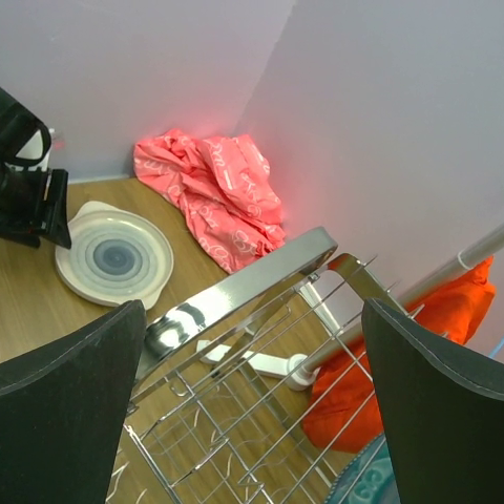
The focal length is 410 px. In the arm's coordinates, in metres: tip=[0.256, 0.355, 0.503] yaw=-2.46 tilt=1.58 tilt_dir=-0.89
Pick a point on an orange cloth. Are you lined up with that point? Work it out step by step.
Orange cloth: at (456, 309)
Going straight down, the gripper lands: below the image
Error right in the image ≈ 0.318 m
Error up in the image ≈ 0.172 m
Image right, in the arm's axes = (cos(yaw), sin(yaw)) = (cos(-2.46), sin(-2.46)) = (-0.777, -0.630)
Image up, in the arm's axes = (-sin(yaw), cos(yaw)) = (0.630, -0.777)
Move = error right * image right + error up * image up = 0.318 * (-0.777, -0.630) + 0.172 * (0.630, -0.777) = (-0.139, -0.334) m
Target = tip + move = (0.256, 0.355) + (-0.139, -0.334) = (0.117, 0.021) m
Length of the move = sqrt((-0.139)^2 + (-0.334)^2) = 0.362 m
Lined up (within 0.02 m)? 0.362 >= 0.02, so no
